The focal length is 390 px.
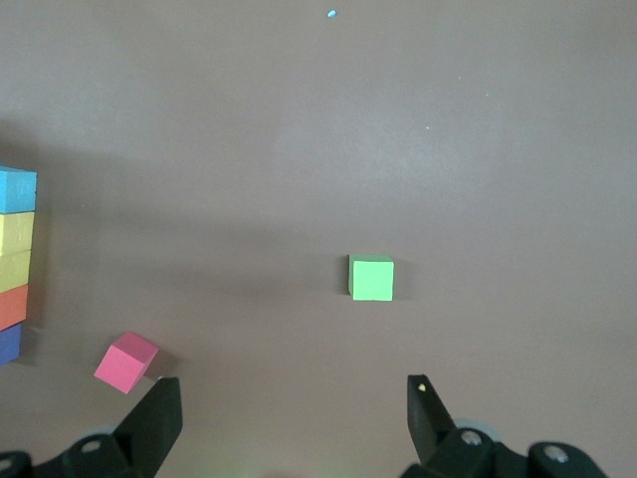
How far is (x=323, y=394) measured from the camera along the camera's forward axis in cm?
66.1

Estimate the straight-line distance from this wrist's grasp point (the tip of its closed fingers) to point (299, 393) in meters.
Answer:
0.538

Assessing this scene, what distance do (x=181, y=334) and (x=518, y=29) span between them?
0.714 metres

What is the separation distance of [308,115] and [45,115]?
40.9 cm

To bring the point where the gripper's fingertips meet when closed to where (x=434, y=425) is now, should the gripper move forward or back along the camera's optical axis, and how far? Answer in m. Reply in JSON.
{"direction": "back", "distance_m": 0.049}

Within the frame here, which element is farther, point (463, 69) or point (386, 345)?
point (386, 345)

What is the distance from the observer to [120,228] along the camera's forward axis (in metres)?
0.620

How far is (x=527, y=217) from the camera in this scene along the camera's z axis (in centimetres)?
61.2

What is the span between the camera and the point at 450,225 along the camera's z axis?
615 mm

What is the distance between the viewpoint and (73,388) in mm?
663

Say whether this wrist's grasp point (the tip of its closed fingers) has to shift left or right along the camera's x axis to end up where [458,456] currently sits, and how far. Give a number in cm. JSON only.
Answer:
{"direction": "right", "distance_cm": 4.6}

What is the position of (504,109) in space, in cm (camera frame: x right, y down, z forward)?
(28.2, -20.2, 58.8)

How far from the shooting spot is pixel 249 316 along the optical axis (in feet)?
2.104

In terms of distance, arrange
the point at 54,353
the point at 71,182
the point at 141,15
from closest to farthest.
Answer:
the point at 141,15 → the point at 71,182 → the point at 54,353

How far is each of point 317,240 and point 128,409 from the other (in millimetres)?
445

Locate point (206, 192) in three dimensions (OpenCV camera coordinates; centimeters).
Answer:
(-18.1, -7.6, 61.1)

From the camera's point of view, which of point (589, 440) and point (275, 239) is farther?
point (589, 440)

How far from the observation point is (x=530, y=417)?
0.663 m

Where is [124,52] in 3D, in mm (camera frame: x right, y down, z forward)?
(-297, -286, 579)

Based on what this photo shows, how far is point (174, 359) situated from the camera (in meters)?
0.653

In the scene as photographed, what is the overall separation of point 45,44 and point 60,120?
0.368ft

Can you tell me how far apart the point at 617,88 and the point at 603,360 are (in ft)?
1.450

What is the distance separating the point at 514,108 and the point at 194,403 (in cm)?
71.4

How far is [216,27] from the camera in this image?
573 mm

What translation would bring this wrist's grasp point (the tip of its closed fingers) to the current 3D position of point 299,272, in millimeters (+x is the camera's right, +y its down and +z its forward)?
(-25, -8, 466)

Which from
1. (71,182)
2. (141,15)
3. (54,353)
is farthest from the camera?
(54,353)

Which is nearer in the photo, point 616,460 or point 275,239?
point 275,239
